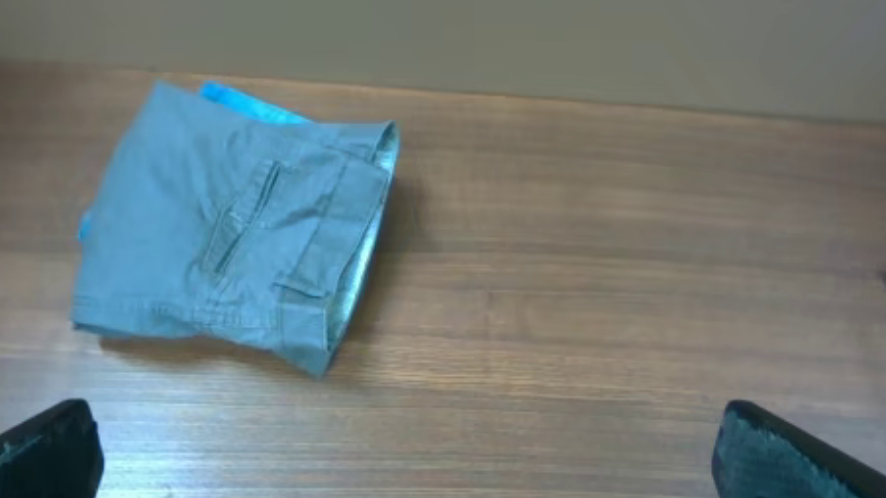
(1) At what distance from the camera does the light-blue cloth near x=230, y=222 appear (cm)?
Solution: 57.3 cm.
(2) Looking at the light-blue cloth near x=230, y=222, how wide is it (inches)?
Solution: 9.7 in.
